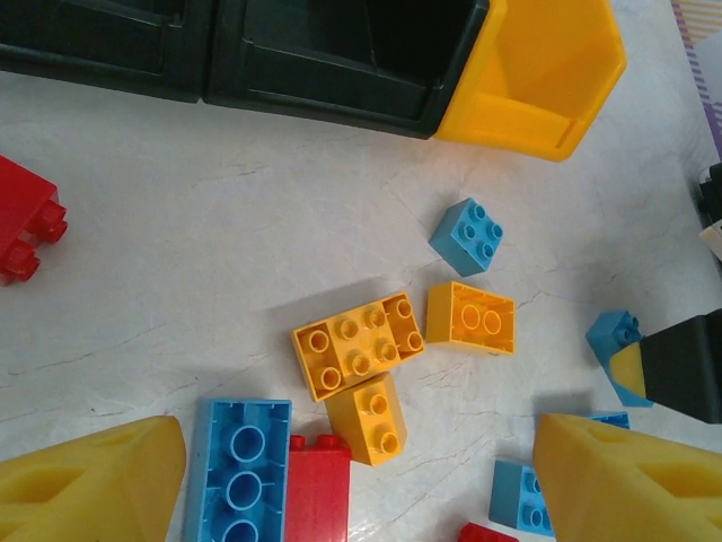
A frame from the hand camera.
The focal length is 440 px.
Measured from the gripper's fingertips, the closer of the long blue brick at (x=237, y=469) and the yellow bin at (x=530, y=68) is the long blue brick.
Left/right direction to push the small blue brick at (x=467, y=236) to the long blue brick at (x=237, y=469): left.
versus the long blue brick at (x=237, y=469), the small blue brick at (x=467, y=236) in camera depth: farther
